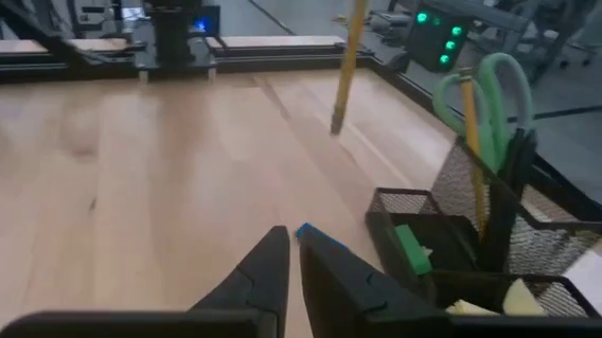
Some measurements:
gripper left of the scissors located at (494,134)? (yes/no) yes
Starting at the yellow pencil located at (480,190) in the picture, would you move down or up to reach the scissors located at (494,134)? up
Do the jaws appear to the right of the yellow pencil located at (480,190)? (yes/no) no
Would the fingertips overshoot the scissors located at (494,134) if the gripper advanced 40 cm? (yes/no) yes
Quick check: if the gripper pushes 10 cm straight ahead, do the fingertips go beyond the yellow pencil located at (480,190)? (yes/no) no
